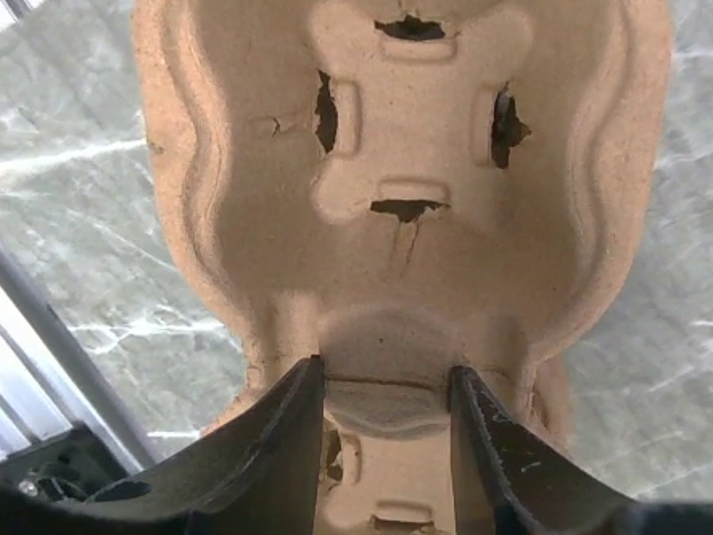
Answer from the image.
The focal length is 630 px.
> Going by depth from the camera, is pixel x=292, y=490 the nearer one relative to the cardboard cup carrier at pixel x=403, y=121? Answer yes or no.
Yes.
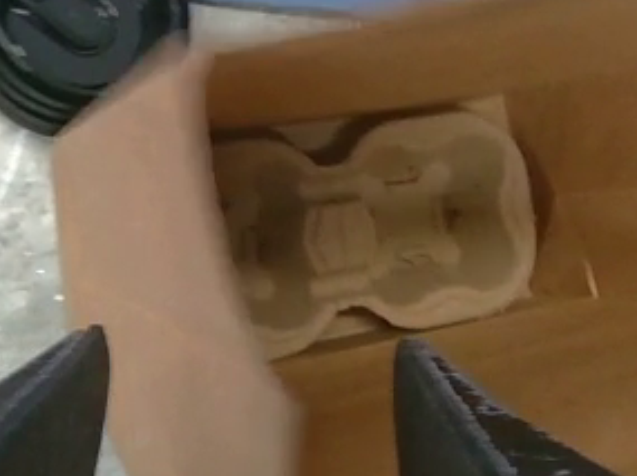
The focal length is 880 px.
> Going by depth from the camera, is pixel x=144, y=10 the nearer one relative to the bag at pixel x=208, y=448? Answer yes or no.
No.
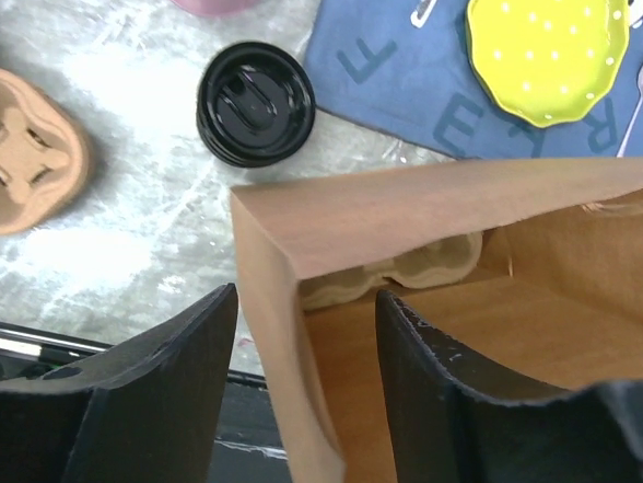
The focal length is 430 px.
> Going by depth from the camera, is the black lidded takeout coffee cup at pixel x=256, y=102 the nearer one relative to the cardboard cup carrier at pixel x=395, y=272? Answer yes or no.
Yes.
